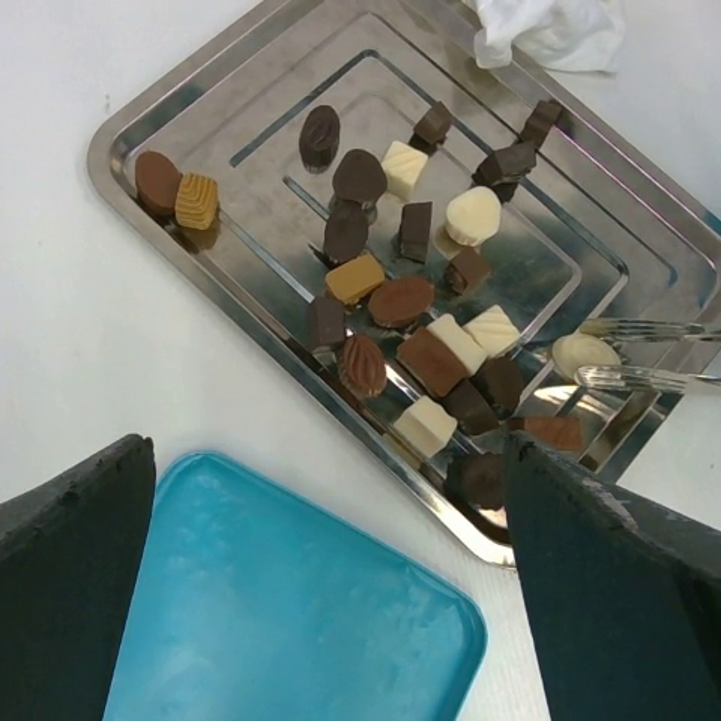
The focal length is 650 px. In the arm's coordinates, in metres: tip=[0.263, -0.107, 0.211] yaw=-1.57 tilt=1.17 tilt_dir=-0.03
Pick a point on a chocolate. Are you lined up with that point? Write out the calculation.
Chocolate: pixel (401, 299)
Where the gripper would land if it went straight down: (300, 505)
Gap right in the picture ≈ 0.053 m
Gap up in the picture ≈ 0.110 m
Picture right, in the arm's axes = (cos(yaw), sin(yaw)) = (cos(-1.57), sin(-1.57)) = (0.001, -1.000)
Picture up, in the arm's axes = (-sin(yaw), cos(yaw)) = (1.000, 0.001)
Move = gap right * picture right + gap up * picture up = 0.053 * (0.001, -1.000) + 0.110 * (1.000, 0.001) = (0.110, -0.053) m
Goal = tip + move = (0.263, -0.107) + (0.110, -0.053) = (0.373, -0.160) m
Distance to move = sqrt(0.110^2 + (-0.053)^2) = 0.122 m
Lined up (within 0.02 m)? 0.122 >= 0.02, so no
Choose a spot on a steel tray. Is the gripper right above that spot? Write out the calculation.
Steel tray: pixel (609, 247)
Where the gripper would land if it went straight down: (300, 505)
Gap right in the picture ≈ 0.187 m
Gap up in the picture ≈ 0.155 m
Picture right, in the arm's axes = (cos(yaw), sin(yaw)) = (cos(-1.57), sin(-1.57)) = (0.001, -1.000)
Picture up, in the arm's axes = (-sin(yaw), cos(yaw)) = (1.000, 0.001)
Move = gap right * picture right + gap up * picture up = 0.187 * (0.001, -1.000) + 0.155 * (1.000, 0.001) = (0.155, -0.187) m
Goal = tip + move = (0.263, -0.107) + (0.155, -0.187) = (0.418, -0.294) m
Distance to move = sqrt(0.155^2 + (-0.187)^2) = 0.243 m
Lined up (within 0.02 m)? 0.243 >= 0.02, so no
